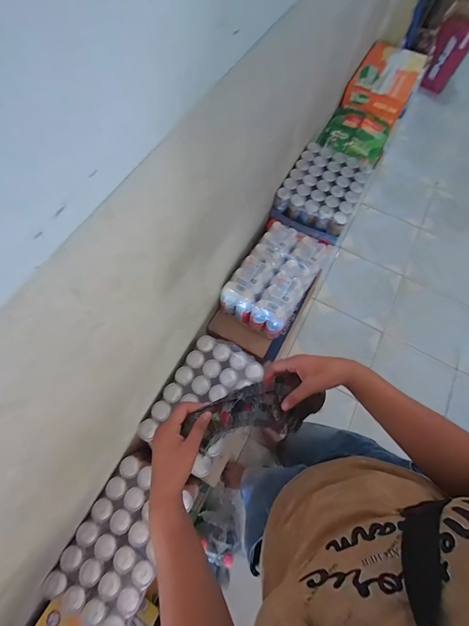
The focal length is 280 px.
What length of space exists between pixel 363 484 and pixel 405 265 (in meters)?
1.811

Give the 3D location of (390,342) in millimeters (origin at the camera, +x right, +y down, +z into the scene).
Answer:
(830, 158, 1472)

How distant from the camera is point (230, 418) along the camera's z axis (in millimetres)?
437

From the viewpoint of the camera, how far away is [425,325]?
1.640 meters

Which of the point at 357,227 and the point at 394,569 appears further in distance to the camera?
the point at 357,227

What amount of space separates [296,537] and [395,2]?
6.436 ft

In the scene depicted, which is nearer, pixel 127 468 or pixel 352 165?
pixel 127 468

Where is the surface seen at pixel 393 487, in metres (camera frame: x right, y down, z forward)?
(0.190, 0.208, 0.329)

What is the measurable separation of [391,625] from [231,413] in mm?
289

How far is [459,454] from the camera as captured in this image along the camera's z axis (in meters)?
0.355

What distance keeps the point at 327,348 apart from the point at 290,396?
1.241 metres

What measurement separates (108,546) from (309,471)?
60.5 cm

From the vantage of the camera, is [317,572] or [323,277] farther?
[323,277]

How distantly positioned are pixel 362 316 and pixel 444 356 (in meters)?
0.514

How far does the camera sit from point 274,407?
452mm

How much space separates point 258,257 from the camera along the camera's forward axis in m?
0.893

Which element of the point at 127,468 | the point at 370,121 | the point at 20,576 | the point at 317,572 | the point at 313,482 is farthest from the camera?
the point at 370,121

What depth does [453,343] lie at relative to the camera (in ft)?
5.099

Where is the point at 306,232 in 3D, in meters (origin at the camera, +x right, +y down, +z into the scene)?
(0.260, -0.290, 0.994)

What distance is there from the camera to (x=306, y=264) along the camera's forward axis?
2.946ft

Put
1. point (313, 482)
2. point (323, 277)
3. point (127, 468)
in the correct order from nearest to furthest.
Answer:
point (313, 482) < point (127, 468) < point (323, 277)

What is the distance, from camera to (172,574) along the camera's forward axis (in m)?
0.335

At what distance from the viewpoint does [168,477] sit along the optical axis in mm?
378
